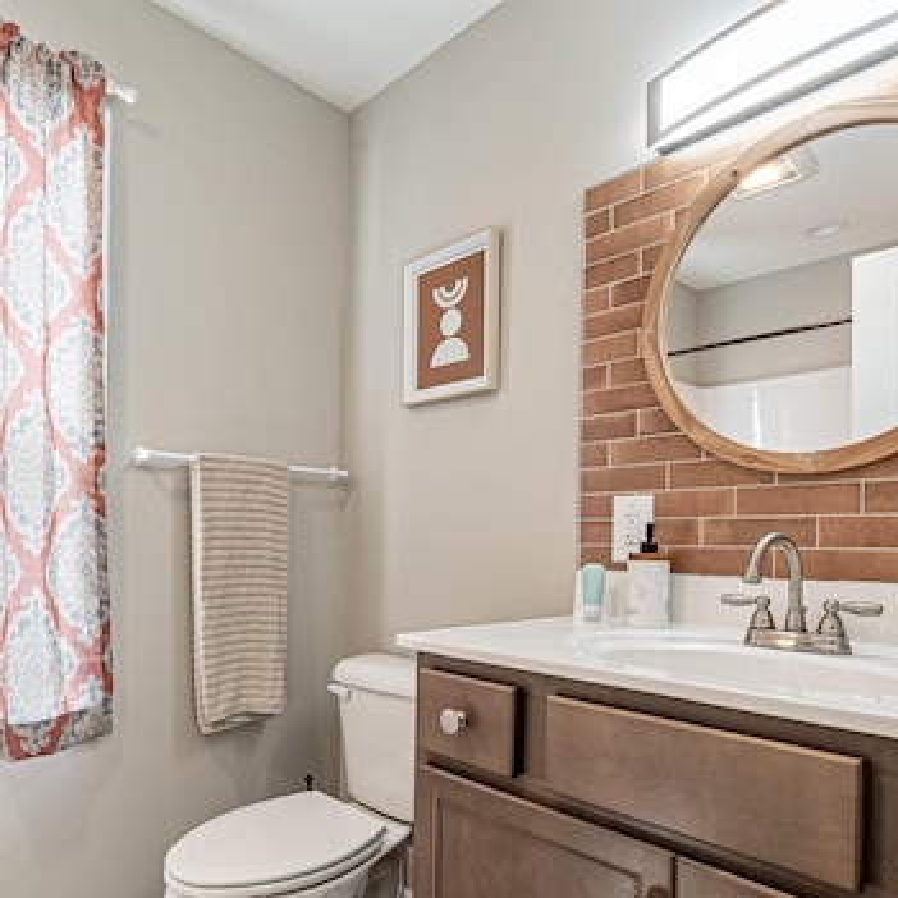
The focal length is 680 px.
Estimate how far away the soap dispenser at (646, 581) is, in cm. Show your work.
Opposite edges: (649, 522), (649, 628)
Real size: about 20.3 cm
Apparent size = 628 - 522 = 106 px
Depth = focal length * real size / apparent size = 680 * 20.3 / 106 = 130.2 cm
